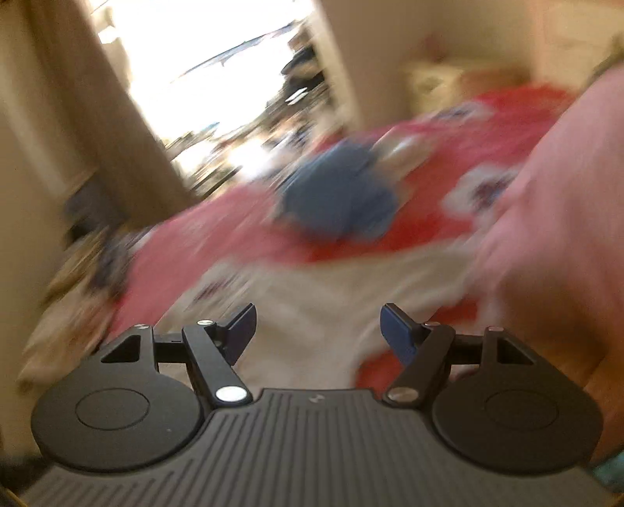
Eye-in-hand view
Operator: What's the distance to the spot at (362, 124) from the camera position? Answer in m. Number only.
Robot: 1.655
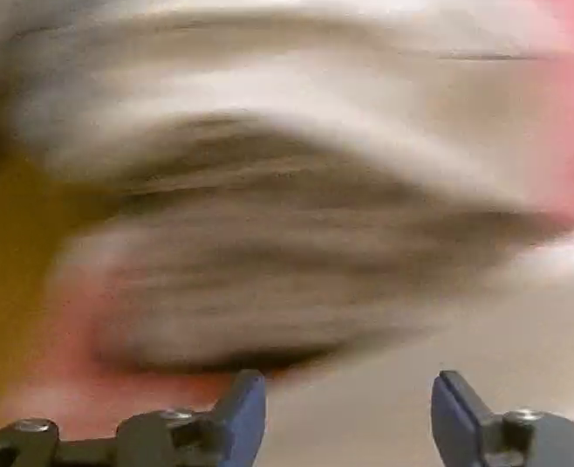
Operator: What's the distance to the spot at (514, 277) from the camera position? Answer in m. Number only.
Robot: 0.304
